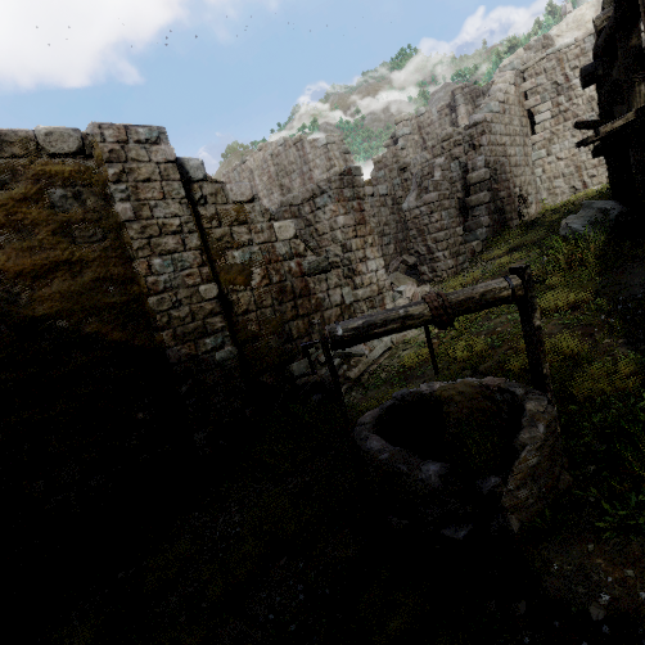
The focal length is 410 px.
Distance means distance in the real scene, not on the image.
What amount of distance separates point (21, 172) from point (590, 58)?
22671 millimetres

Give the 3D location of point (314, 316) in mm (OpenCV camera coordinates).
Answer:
(-197, -142, 10378)

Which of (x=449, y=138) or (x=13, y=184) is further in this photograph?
(x=449, y=138)

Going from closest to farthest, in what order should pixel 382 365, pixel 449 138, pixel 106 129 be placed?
pixel 106 129 → pixel 382 365 → pixel 449 138

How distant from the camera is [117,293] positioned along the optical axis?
7430 millimetres

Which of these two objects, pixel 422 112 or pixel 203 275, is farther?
pixel 422 112

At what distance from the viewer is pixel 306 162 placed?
84.2 feet

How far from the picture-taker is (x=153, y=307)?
7499mm

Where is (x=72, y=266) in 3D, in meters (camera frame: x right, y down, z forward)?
(-4.13, -0.92, 7.03)

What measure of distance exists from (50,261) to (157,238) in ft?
5.55

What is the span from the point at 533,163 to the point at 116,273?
21.1 meters

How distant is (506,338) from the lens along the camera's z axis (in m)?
7.18

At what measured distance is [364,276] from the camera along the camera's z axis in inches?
443

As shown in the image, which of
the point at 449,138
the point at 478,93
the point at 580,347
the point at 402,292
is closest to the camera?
the point at 580,347

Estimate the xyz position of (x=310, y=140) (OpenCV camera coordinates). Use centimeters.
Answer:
(-69, -1087, 2495)

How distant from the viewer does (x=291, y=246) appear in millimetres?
10094

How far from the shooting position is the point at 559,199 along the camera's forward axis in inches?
811

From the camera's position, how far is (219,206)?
892cm

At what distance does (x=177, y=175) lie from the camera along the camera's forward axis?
26.4 feet

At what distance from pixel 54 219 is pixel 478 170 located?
52.0 feet

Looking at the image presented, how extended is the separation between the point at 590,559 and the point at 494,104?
1981 centimetres

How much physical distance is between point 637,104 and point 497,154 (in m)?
10.1

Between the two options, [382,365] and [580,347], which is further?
[382,365]
